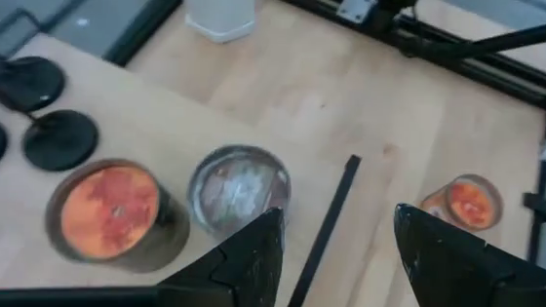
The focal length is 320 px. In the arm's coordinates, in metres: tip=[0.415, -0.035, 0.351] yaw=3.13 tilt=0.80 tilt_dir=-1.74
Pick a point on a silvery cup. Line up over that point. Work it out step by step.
Silvery cup: at (238, 188)
Where the gripper would land: (273, 285)
Error right in the image ≈ -0.044 m
Error up in the image ≈ 0.057 m
Image right, in the arm's axes = (cos(yaw), sin(yaw)) = (cos(3.13), sin(3.13)) = (-1.000, 0.012)
Image up, in the arm's axes = (-sin(yaw), cos(yaw)) = (-0.012, -1.000)
Move = error right * image right + error up * image up = -0.044 * (-1.000, 0.012) + 0.057 * (-0.012, -1.000) = (0.043, -0.058) m
Target = tip + move = (0.415, -0.035) + (0.043, -0.058) = (0.458, -0.093) m
Distance to move = sqrt(0.043^2 + (-0.058)^2) = 0.072 m
Lined up before the move (within 0.02 m)? 0.072 >= 0.02, so no
